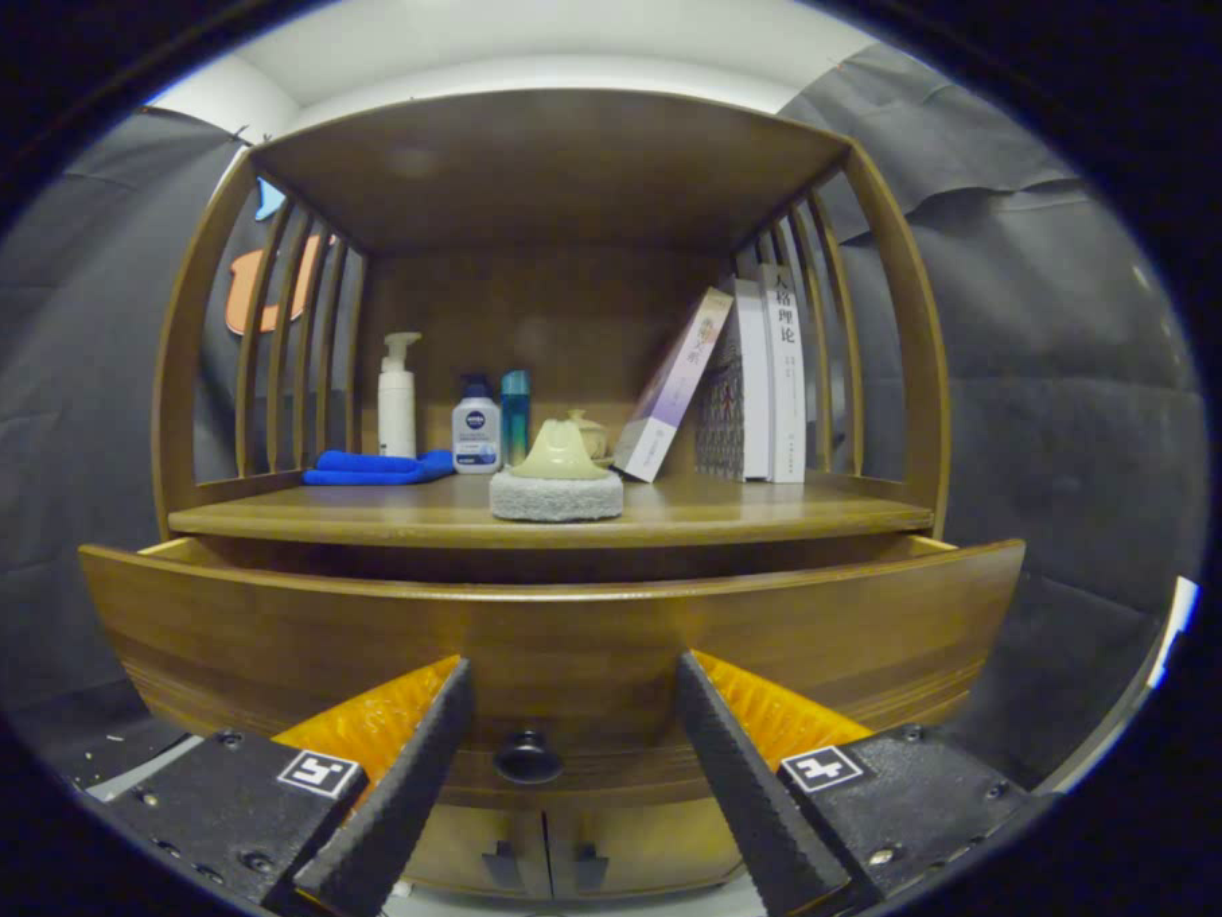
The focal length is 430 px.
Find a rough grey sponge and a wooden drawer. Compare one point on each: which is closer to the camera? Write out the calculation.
Rough grey sponge: pixel (536, 500), depth ≈ 22.4 cm
Wooden drawer: pixel (249, 644), depth ≈ 13.8 cm
Compare the depths: 13.8 < 22.4
Closer: wooden drawer
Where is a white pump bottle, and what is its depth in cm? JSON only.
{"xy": [392, 375], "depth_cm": 47.2}
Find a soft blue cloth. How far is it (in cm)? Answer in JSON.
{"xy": [345, 469], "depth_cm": 41.9}
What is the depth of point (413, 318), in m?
0.54
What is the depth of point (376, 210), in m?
0.37
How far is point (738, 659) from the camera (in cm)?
14.7
